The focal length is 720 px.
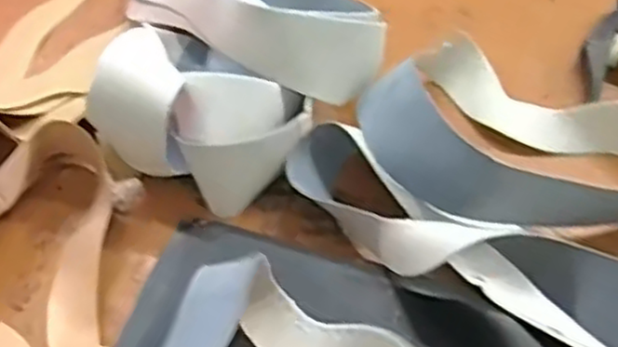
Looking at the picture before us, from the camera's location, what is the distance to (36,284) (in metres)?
0.472

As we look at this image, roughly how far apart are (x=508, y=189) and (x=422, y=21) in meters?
0.240

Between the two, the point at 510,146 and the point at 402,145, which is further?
the point at 510,146

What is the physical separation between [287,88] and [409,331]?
0.605 feet

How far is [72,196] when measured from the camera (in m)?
0.517

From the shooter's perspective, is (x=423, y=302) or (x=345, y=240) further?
(x=345, y=240)

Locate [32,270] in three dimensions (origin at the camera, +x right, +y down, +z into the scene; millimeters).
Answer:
(-188, 66, 478)

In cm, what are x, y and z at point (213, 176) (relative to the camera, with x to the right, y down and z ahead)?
(-6.6, 0.2, 49.7)

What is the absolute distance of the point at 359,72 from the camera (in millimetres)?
524

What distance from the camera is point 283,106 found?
503 mm

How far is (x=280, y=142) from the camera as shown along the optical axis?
0.491 meters

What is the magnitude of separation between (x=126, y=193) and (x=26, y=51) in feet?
0.633

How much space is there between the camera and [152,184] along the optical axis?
1.724 feet

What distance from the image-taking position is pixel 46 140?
50.3 centimetres

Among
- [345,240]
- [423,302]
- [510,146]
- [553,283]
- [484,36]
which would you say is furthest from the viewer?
[484,36]

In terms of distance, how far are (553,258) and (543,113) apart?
17.0cm

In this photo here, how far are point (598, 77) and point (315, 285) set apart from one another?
27.3 cm

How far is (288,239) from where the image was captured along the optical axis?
19.46 inches

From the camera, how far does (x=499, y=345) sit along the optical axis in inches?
16.91

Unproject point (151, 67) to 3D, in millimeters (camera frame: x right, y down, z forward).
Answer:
(-105, -70, 467)

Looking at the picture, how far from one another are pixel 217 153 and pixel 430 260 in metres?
0.163

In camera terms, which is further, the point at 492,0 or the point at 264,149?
the point at 492,0

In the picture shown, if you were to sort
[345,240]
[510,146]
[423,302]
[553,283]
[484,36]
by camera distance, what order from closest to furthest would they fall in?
1. [553,283]
2. [423,302]
3. [345,240]
4. [510,146]
5. [484,36]
